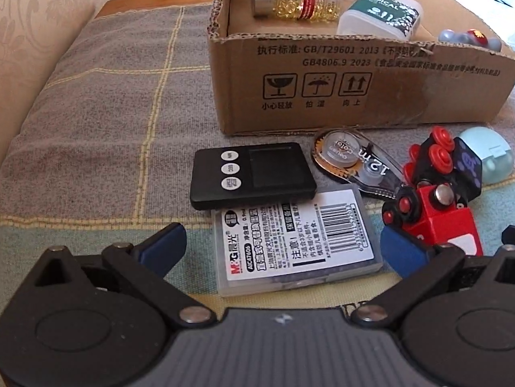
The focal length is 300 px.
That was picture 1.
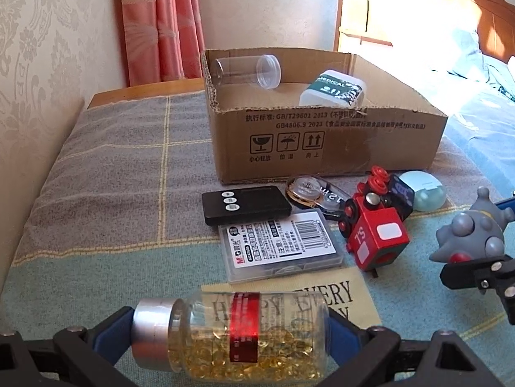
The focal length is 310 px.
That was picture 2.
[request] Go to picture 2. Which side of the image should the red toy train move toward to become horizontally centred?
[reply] Left.
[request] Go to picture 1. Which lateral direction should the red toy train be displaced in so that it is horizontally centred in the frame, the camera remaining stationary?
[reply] Left.
